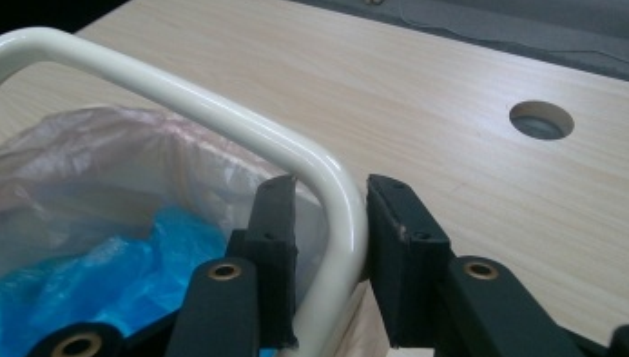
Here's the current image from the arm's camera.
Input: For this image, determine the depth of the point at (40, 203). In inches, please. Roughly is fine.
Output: approximately 6 in
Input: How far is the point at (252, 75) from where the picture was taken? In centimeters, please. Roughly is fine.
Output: approximately 42 cm
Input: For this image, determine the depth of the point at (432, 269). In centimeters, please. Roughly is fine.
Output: approximately 7 cm
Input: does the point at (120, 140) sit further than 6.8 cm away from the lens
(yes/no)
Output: yes
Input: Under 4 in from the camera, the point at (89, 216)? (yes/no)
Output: no
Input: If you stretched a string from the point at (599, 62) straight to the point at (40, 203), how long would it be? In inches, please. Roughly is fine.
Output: approximately 67 in
